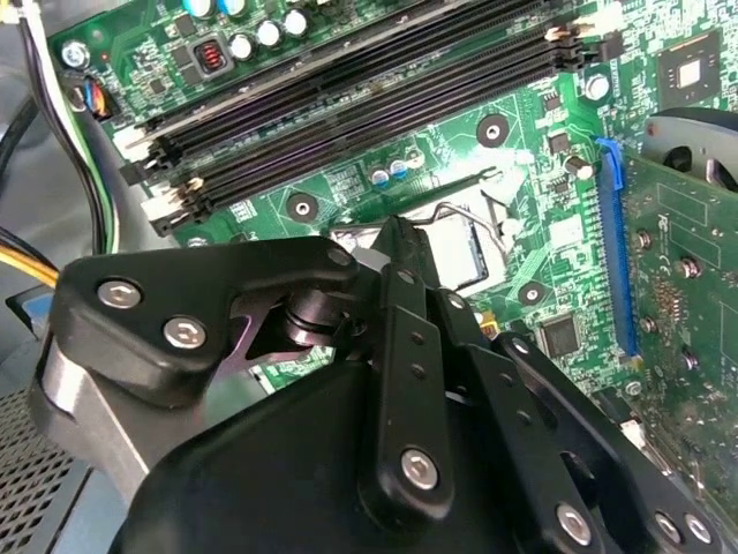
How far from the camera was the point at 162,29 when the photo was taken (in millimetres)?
141

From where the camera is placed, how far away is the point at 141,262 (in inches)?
3.14

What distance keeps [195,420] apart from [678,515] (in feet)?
0.286

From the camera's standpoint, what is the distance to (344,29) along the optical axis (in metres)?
0.145

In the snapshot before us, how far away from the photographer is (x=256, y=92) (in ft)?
0.445

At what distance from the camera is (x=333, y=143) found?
15.7 centimetres

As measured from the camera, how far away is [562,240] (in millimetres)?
190

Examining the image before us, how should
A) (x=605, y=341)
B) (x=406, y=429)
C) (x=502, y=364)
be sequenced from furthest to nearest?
(x=605, y=341)
(x=502, y=364)
(x=406, y=429)

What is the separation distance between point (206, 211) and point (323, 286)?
0.073 m

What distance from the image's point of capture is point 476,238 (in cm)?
18.1

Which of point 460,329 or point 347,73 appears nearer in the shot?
point 460,329

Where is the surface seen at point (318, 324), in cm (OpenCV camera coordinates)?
(-1.2, 1.2, 11.3)

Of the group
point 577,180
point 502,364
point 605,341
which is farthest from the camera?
point 605,341

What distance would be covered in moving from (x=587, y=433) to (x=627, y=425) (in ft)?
0.464

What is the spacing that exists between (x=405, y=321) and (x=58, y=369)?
63 mm

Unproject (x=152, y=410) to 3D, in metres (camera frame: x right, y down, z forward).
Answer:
(-0.033, 0.021, 0.070)

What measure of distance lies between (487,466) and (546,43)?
13.4 cm

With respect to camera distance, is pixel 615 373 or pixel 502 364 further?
pixel 615 373

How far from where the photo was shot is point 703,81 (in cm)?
16.3

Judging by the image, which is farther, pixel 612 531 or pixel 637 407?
pixel 637 407

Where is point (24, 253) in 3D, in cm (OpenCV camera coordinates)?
(-10.4, -0.6, 13.7)

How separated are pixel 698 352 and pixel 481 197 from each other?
93 mm

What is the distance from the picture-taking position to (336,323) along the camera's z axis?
0.375 feet
